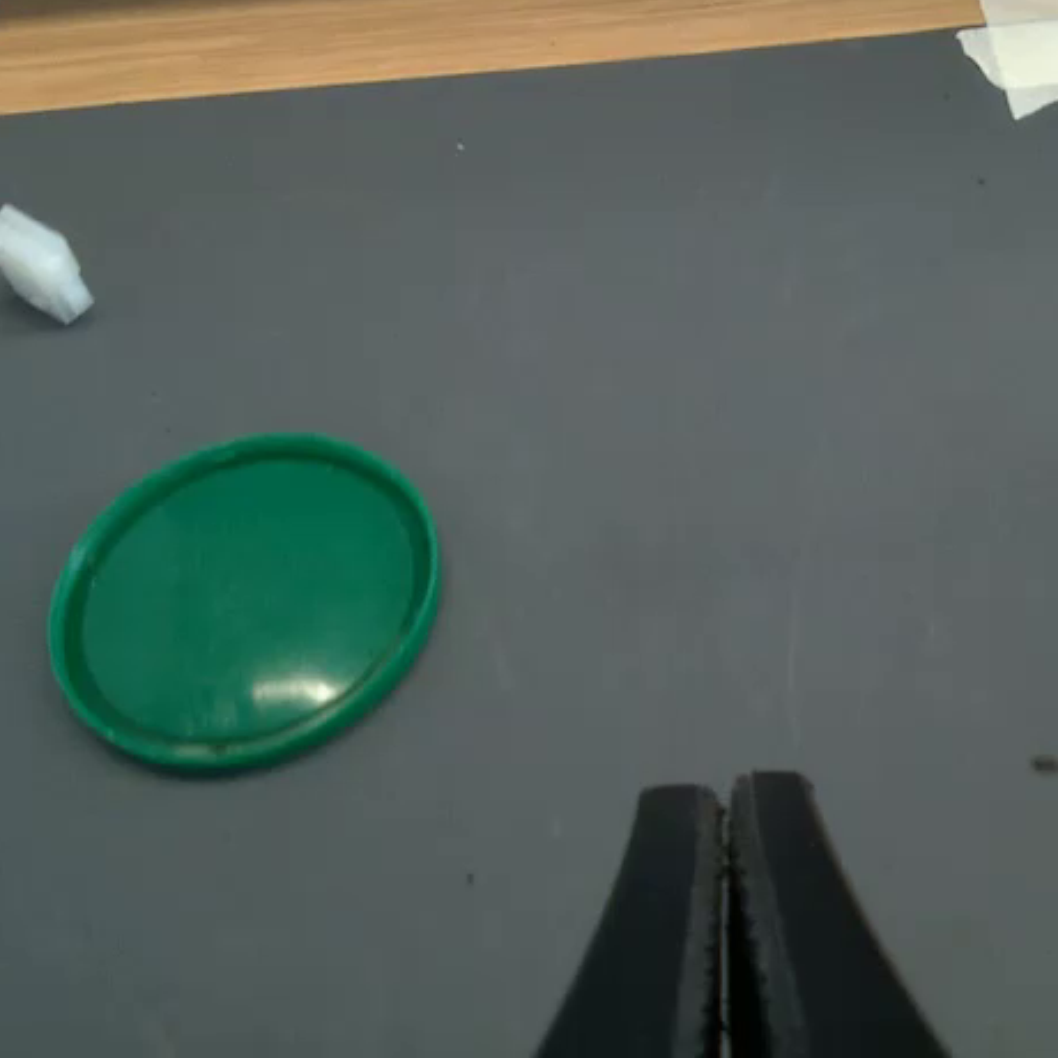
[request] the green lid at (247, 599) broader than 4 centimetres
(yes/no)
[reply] Yes.
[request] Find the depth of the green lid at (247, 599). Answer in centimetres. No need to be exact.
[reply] 32
